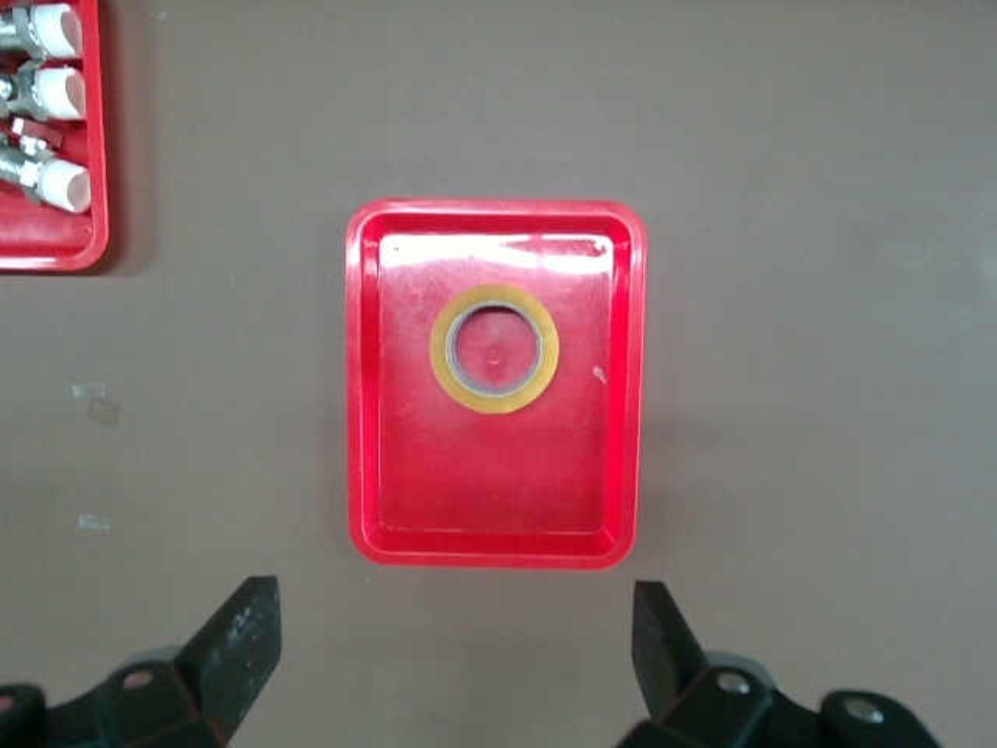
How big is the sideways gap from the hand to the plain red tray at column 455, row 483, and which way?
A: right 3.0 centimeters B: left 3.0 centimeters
B
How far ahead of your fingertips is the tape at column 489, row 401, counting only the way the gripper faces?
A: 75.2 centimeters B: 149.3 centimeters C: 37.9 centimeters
C
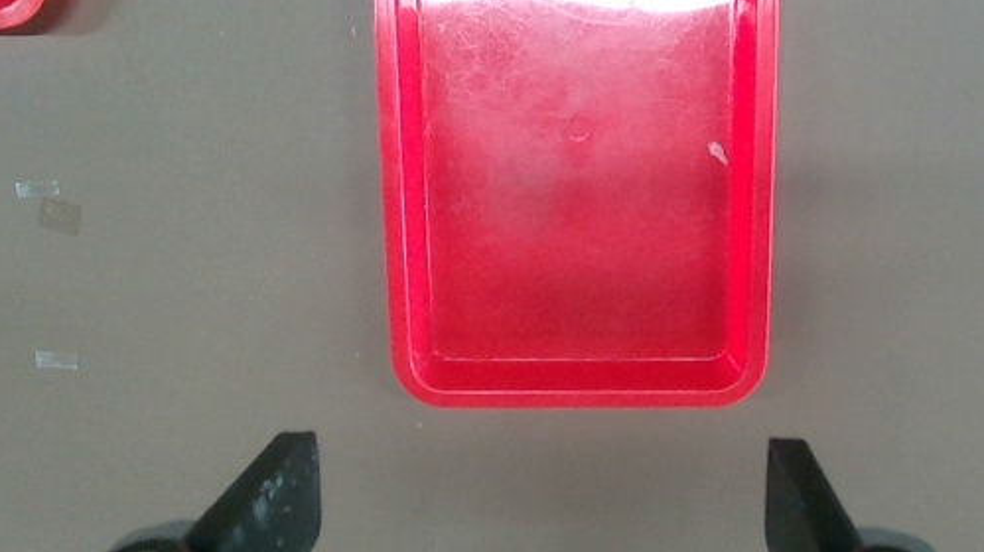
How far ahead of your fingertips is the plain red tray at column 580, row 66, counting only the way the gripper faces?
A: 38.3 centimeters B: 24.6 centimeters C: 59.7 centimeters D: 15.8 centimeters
A
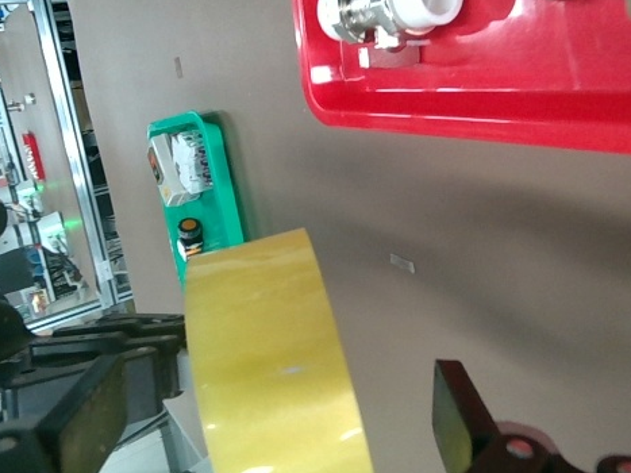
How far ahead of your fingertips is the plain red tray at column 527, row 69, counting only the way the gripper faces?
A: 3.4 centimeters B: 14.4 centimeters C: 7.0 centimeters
B
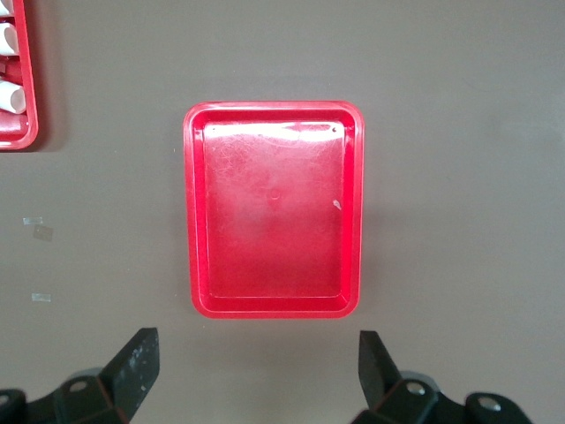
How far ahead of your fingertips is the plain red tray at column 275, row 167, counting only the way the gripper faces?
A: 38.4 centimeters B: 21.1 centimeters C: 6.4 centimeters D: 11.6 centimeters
A
